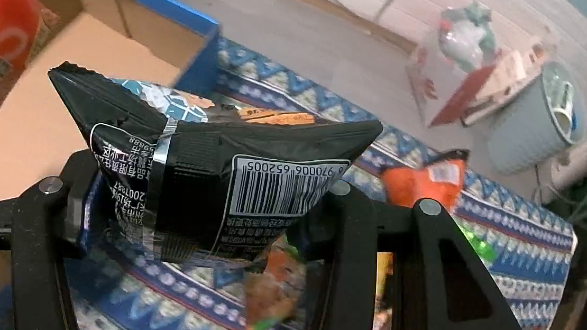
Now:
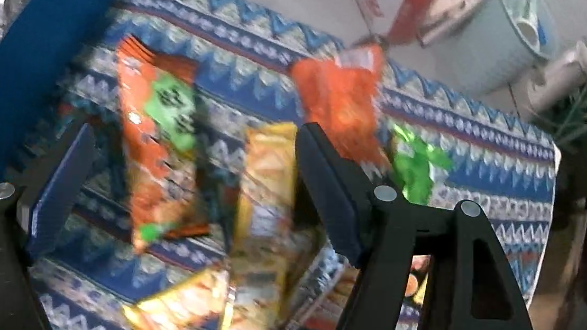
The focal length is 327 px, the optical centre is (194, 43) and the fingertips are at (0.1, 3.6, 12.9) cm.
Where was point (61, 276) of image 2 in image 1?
out of view
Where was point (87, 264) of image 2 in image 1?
out of view
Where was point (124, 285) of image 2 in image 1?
out of view
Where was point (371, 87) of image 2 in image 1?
[454, 198]
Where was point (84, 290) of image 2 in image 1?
out of view
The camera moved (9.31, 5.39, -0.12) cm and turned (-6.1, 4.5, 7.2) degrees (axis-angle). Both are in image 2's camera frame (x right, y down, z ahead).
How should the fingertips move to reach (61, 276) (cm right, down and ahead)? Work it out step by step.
Same point in image 1: out of view, so can't triangulate
Estimated depth ≈ 21.1 cm
Right of the camera ≈ -11.5 cm
Down from the camera ≈ 20.2 cm
From the fingertips = (right, down, depth) − fingertips = (-11.5, 20.2, 21.1) − (0.1, 3.6, 12.9) = (-11.6, 16.6, 8.2) cm
Between the fingers? no
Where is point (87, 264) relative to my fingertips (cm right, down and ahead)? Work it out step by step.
Same point in image 1: out of view, so can't triangulate
Estimated depth ≈ 22.2 cm
Right of the camera ≈ -9.2 cm
Down from the camera ≈ 19.0 cm
From the fingertips = (right, down, depth) − fingertips = (-9.2, 19.0, 22.2) − (0.1, 3.6, 12.9) = (-9.3, 15.4, 9.3) cm
Between the fingers? no
